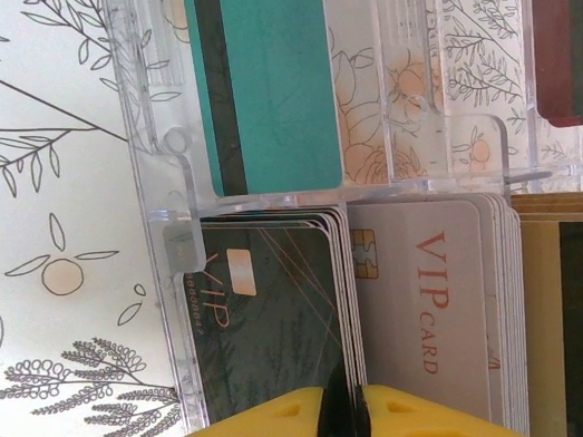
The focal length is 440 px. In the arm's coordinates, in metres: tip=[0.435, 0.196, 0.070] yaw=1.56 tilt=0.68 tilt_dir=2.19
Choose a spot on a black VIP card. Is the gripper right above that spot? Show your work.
Black VIP card: pixel (262, 302)
Spot straight below the gripper: (344, 406)
Gap right in the picture ≈ -0.012 m
Gap up in the picture ≈ 0.022 m
Picture right, in the arm's axes = (cos(yaw), sin(yaw)) = (cos(1.56), sin(1.56)) = (0.011, 1.000)
Picture up, in the arm's axes = (-sin(yaw), cos(yaw)) = (-1.000, 0.011)
Move = gap right × picture right + gap up × picture up = -0.012 × (0.011, 1.000) + 0.022 × (-1.000, 0.011) = (-0.022, -0.012) m
Target = tip + move = (0.435, 0.196) + (-0.022, -0.012) = (0.413, 0.184) m
Length of the move = √((-0.022)² + (-0.012)²) = 0.025 m
Lined up (within 0.02 m)? 0.025 ≥ 0.02, so no
